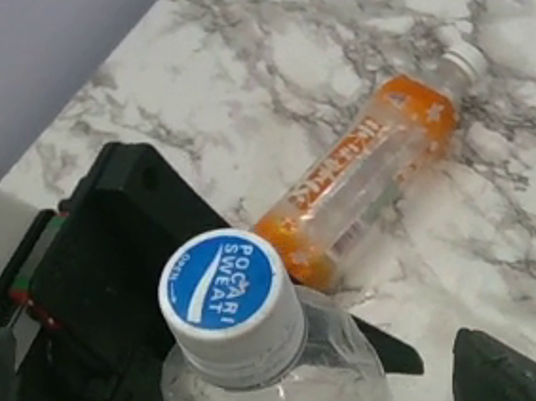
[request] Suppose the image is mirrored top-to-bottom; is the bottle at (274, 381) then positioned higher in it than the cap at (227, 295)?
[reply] yes
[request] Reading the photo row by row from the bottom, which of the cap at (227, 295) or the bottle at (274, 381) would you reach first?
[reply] the bottle
